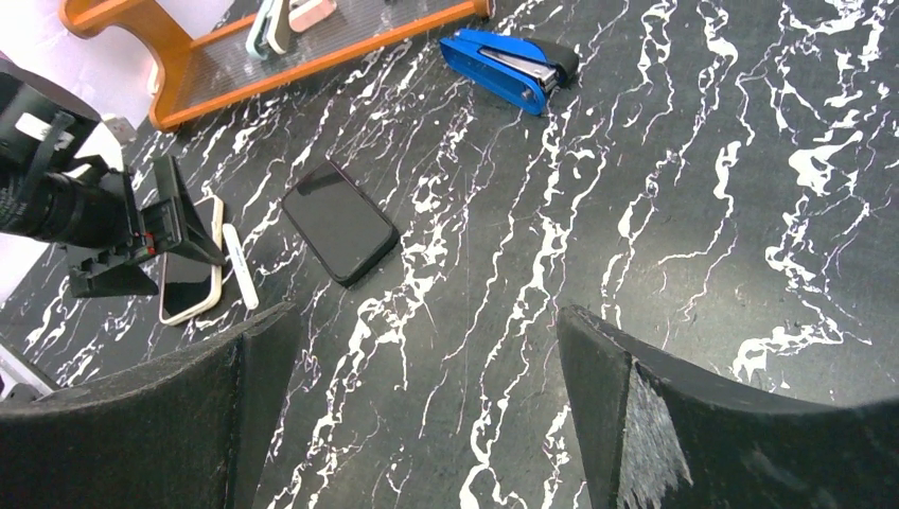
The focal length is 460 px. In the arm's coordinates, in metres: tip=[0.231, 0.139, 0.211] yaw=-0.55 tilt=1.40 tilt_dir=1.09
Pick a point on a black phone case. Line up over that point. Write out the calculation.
Black phone case: pixel (391, 239)
Where the gripper would land: (548, 419)
Gap right in the picture: about -0.120 m
Gap up in the picture: about 0.166 m
Picture right, in the arm's axes = (cos(yaw), sin(yaw)) = (cos(-0.55), sin(-0.55)) = (0.853, -0.523)
Picture up, in the arm's axes = (-sin(yaw), cos(yaw)) = (0.523, 0.853)
Move = gap right * picture right + gap up * picture up = -0.120 * (0.853, -0.523) + 0.166 * (0.523, 0.853) = (-0.016, 0.204) m
New position = tip + move = (0.231, 0.139) + (-0.016, 0.204) = (0.215, 0.343) m
Distance to move = sqrt((-0.016)^2 + 0.204^2) = 0.205 m
Lined up before the move (within 0.02 m)? 0.205 >= 0.02, so no
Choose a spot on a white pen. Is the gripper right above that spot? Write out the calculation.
White pen: pixel (232, 241)
Where the gripper would land: (548, 419)
Gap right in the picture: about -0.321 m
Gap up in the picture: about 0.211 m
Picture right, in the arm's axes = (cos(yaw), sin(yaw)) = (cos(-0.55), sin(-0.55)) = (0.853, -0.523)
Picture up, in the arm's axes = (-sin(yaw), cos(yaw)) = (0.523, 0.853)
Move = gap right * picture right + gap up * picture up = -0.321 * (0.853, -0.523) + 0.211 * (0.523, 0.853) = (-0.163, 0.348) m
New position = tip + move = (0.231, 0.139) + (-0.163, 0.348) = (0.068, 0.487) m
Distance to move = sqrt((-0.163)^2 + 0.348^2) = 0.384 m
Lined up (within 0.02 m)? 0.384 >= 0.02, so no
